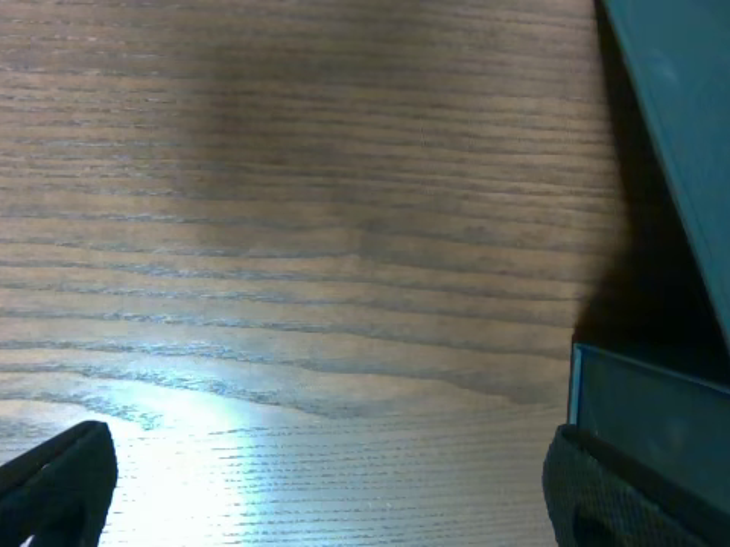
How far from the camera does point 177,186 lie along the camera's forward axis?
191 millimetres

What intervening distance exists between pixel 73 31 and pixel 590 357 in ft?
0.821

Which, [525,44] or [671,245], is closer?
[525,44]

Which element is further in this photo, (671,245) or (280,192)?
(671,245)

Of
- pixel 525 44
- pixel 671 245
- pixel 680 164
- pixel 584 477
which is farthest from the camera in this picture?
pixel 671 245

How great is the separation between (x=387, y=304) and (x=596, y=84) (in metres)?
0.136

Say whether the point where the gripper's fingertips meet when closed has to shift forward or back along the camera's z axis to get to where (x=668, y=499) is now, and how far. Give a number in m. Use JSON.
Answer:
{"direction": "back", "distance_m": 0.028}

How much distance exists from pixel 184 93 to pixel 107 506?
0.503 feet

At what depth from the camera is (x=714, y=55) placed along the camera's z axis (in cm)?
21.3

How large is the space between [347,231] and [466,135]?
0.216ft

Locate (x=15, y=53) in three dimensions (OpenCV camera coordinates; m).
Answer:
(-0.131, -0.083, 0.174)

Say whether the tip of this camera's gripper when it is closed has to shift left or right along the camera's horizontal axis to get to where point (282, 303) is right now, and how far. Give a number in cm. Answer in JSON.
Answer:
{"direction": "left", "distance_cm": 2.6}

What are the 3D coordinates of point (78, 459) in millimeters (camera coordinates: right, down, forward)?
(-49, 32, 80)

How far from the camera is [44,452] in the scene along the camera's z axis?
0.074m

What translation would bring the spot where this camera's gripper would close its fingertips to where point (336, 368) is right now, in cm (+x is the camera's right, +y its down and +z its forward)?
(-0.4, 0.7, 11.5)

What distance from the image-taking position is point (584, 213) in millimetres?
230

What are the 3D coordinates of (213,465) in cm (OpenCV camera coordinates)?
(-6.4, 8.1, 20.2)

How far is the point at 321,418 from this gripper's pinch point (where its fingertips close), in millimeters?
119

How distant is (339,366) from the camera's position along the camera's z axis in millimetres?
210

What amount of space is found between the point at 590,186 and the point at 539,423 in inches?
4.34

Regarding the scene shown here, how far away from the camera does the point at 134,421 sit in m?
0.193

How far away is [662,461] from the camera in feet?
0.612

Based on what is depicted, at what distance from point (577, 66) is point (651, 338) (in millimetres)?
129

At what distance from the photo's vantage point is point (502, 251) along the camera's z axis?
0.223 meters

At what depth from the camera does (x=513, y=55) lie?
21.7 cm

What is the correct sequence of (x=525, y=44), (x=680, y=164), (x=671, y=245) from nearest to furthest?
1. (x=680, y=164)
2. (x=525, y=44)
3. (x=671, y=245)

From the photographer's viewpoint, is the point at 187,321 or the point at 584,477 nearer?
the point at 584,477
